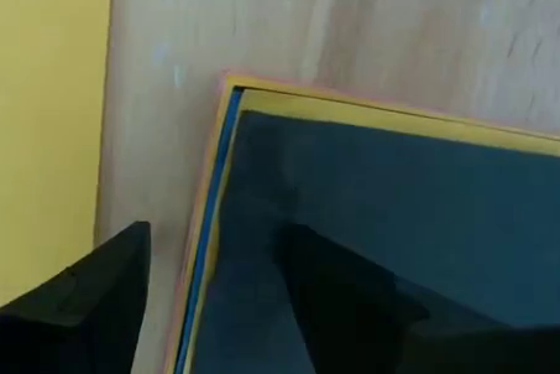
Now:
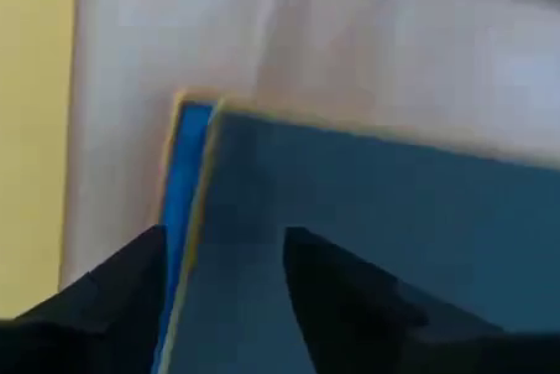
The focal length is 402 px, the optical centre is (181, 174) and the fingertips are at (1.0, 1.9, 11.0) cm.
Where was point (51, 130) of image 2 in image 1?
[84, 121]
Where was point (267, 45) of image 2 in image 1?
[335, 18]
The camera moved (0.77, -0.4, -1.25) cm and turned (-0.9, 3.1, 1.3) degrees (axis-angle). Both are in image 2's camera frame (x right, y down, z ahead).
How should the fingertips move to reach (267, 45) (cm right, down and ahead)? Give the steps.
Match in image 1: (335, 18)
Lens distortion: small
Without the rotation = (335, 18) rotated by (0.9, -3.1, -1.3) degrees = (308, 11)
Parallax in x = 308 - 267 = 41 px
Pixels from centre = 308 - 181 = 127 px
Depth = (focal length · move right - pixels from centre · move ahead) / parallax = (402 · 0.77 - 127 · (-1.25)) / 41 = (309.54 - (-158.75)) / 41 = 468.29 / 41 = 11.4 cm
Right of the camera = (x - centre x) · depth / focal length = (267 - 181) · 11.4 / 402 = 2.4 cm
Down from the camera = (y - centre y) · depth / focal length = (45 - 174) · 11.4 / 402 = -3.7 cm
From the fingertips = (right, down, depth) - fingertips = (2.4, -3.7, 11.4) - (1.0, 1.9, 11.0) = (1.4, -5.6, 0.4) cm
If I closed now, would that point be between the fingertips? no
